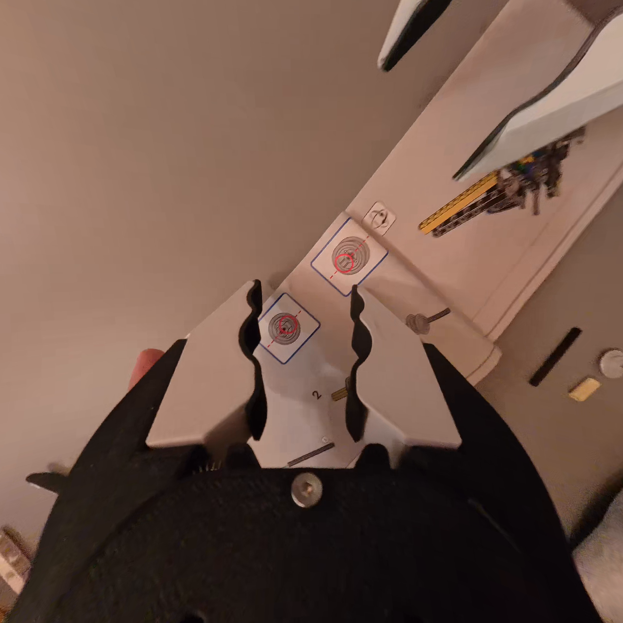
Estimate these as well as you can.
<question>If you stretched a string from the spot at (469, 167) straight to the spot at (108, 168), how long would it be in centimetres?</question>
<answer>18.9 centimeters</answer>
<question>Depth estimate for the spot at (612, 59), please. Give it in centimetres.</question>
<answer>7.0 centimeters</answer>
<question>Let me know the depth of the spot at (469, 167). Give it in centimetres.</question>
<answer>10.5 centimeters</answer>
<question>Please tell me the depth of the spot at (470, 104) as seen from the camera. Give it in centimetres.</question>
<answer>16.2 centimeters</answer>
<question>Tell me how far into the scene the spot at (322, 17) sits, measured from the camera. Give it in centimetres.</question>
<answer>15.3 centimeters</answer>
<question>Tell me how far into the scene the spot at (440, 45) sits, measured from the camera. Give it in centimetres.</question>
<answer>15.8 centimeters</answer>
